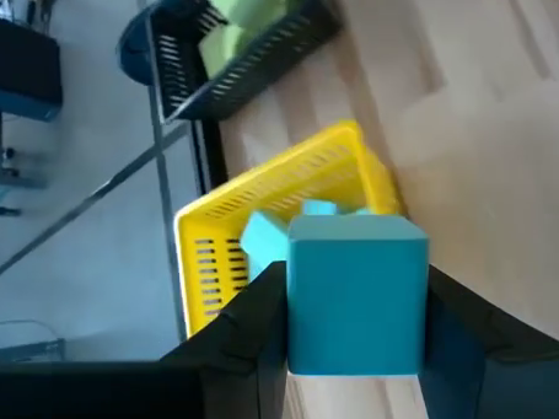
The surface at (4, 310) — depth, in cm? It's about 336.0 cm away.
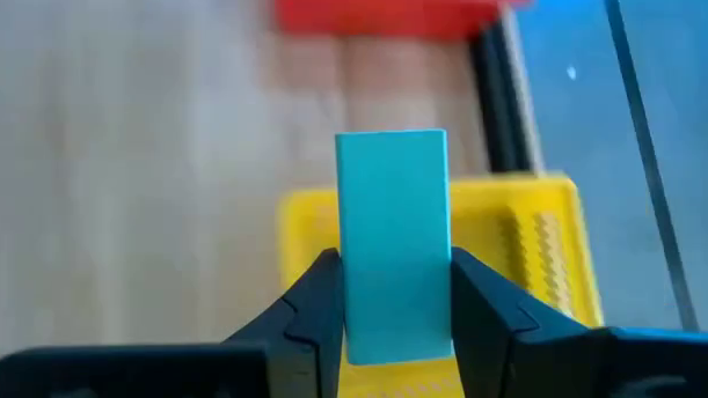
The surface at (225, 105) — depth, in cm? It's about 21.9 cm away.
